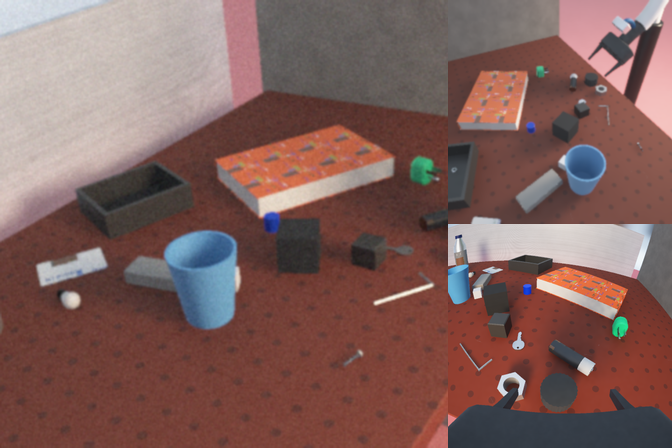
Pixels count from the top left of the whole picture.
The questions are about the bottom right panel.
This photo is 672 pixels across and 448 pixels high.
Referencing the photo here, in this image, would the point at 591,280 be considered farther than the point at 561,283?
Yes

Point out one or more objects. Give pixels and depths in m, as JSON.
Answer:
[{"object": "nut", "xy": [510, 380], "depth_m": 0.166}, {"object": "block", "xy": [500, 325], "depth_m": 0.205}, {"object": "battery", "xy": [571, 357], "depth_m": 0.189}, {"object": "cap", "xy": [558, 392], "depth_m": 0.145}, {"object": "hex key", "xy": [473, 361], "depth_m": 0.182}, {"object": "plug", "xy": [619, 325], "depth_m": 0.235}]

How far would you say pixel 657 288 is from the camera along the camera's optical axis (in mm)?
429

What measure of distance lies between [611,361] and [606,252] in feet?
2.085

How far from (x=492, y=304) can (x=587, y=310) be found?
0.683ft

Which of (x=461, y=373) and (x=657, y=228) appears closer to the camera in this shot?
(x=461, y=373)

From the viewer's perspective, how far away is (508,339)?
0.740 feet

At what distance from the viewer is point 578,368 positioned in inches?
7.36

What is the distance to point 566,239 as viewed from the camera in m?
0.575

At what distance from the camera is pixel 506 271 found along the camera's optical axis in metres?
0.455

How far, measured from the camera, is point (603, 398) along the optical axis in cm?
16.8

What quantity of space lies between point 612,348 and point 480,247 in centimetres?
85.5

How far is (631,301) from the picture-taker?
0.380 meters

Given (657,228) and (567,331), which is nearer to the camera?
(567,331)

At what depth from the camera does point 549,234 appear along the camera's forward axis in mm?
560

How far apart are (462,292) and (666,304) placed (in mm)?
632

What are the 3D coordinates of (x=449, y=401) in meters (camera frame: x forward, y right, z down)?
(0.133, -0.155, 0.091)

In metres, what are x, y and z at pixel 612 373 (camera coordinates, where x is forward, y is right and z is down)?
(0.198, 0.082, 0.058)
